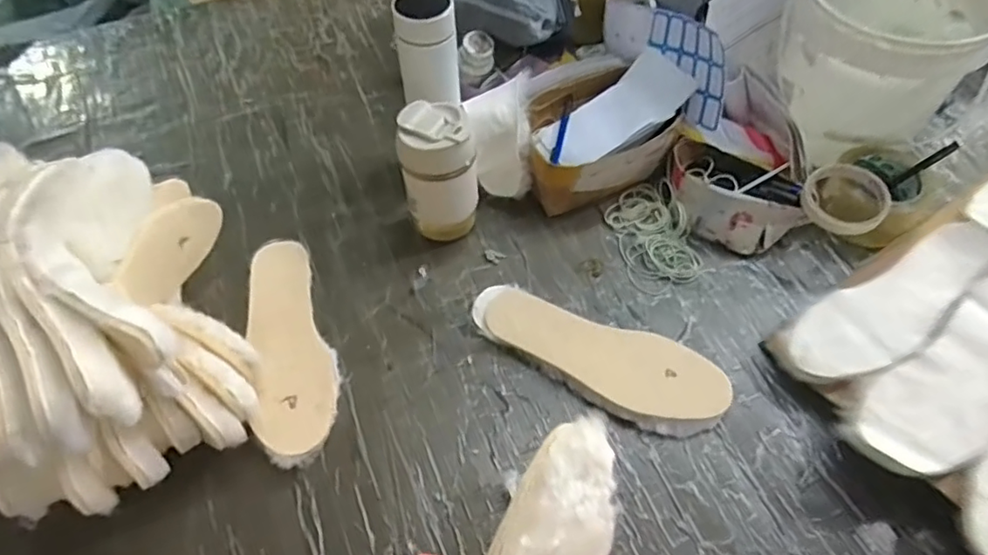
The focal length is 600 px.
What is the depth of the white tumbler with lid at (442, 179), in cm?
68.6
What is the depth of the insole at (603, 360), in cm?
62.0
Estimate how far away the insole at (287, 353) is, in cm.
63.0
